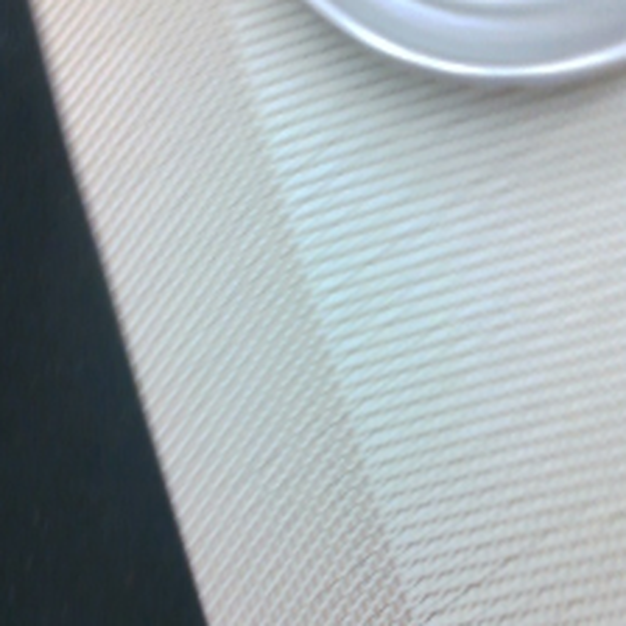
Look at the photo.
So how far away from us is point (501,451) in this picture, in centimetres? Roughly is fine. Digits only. 15
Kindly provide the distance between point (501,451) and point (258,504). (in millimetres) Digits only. 55
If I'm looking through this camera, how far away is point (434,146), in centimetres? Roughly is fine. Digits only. 16
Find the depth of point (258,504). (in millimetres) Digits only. 156
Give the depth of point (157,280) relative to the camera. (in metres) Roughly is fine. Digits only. 0.16
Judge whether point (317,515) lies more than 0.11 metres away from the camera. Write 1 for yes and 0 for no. 1
